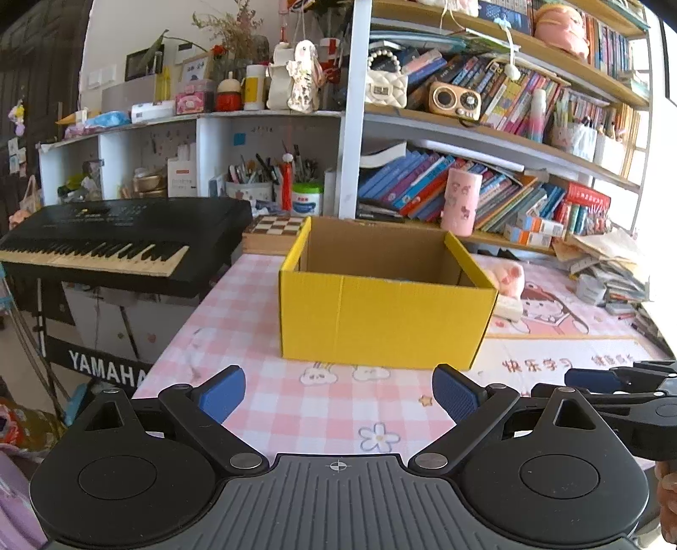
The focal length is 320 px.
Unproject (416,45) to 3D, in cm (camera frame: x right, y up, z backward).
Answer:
(18.6, 59.5, -57.8)

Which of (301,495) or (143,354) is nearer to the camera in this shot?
(301,495)

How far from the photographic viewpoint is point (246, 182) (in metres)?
0.869

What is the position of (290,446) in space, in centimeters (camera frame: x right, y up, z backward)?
(-4.6, -14.3, -26.5)

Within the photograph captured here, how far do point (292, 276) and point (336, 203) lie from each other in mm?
503

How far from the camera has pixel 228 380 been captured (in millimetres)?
118

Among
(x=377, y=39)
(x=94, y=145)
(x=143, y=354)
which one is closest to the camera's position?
(x=377, y=39)

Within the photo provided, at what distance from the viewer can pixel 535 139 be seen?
2.147ft

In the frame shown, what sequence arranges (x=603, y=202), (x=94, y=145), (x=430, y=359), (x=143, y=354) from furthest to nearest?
(x=143, y=354), (x=94, y=145), (x=603, y=202), (x=430, y=359)

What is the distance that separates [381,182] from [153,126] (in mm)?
868

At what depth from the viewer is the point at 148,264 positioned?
1.732ft

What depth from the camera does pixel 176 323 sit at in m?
0.976

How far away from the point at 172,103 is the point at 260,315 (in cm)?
72.5

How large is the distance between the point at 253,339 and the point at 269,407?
4.52 inches

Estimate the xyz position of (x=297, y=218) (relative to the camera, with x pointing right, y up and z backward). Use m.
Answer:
(-0.100, 0.170, -0.725)

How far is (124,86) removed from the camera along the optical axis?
765mm

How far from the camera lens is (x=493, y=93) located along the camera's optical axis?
64.3 centimetres

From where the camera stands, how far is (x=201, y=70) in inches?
29.29

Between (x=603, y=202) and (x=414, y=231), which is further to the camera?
(x=603, y=202)

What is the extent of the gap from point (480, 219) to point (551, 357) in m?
0.507

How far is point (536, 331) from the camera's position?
461mm

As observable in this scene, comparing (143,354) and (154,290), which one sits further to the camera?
(143,354)

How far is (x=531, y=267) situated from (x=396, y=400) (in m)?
0.633
